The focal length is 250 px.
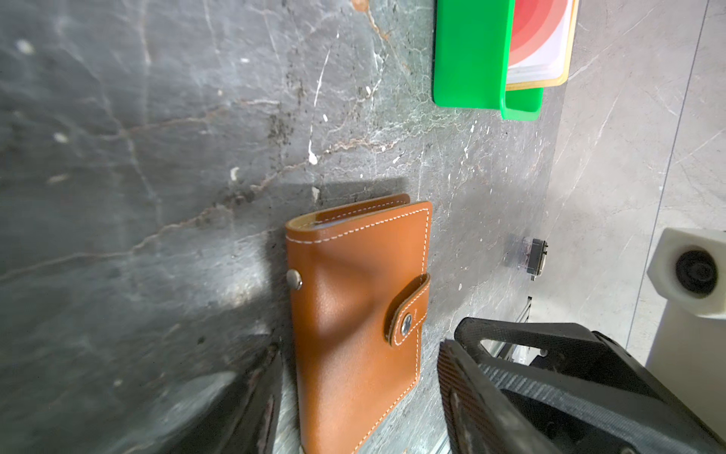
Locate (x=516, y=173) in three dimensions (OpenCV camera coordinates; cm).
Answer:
(19.9, -5.0, 32.7)

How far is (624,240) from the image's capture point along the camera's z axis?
20.68 inches

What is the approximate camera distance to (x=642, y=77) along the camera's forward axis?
0.502 metres

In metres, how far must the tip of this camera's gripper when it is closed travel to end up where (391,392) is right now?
0.054

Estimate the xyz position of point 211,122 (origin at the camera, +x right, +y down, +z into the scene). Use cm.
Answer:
(-4.1, -2.3, 6.9)

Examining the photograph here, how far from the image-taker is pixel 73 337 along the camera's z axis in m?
0.056

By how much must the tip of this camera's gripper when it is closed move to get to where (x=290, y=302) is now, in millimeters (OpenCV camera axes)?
(-27, -20, 3)

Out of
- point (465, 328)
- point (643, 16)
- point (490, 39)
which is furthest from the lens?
point (643, 16)

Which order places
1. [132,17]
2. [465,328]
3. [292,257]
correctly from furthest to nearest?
1. [465,328]
2. [292,257]
3. [132,17]

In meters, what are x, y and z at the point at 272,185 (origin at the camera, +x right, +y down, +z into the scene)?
(-0.030, -0.009, 0.084)

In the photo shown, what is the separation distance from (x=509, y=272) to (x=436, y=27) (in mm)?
368

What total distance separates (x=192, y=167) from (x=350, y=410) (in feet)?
0.350

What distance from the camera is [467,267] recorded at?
9.48 inches

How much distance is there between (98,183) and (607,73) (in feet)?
2.614

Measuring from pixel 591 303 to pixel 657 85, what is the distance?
0.430 metres

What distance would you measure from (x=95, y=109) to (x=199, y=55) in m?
0.025

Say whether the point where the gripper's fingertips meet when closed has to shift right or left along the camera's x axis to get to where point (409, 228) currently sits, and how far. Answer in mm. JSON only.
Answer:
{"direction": "right", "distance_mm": 22}

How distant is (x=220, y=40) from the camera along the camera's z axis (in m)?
0.067

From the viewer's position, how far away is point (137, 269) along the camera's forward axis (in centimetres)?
6.2

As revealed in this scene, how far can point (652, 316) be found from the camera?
50.2 cm

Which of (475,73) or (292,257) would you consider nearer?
(292,257)

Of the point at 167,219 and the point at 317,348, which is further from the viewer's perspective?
the point at 317,348

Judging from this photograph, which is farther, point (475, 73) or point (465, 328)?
point (465, 328)

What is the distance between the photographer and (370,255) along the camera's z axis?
0.327 ft

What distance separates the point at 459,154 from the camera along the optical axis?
0.620ft

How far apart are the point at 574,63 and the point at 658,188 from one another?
297mm

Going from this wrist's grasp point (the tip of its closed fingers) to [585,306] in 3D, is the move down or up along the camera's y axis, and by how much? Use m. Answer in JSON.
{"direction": "down", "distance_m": 0.142}
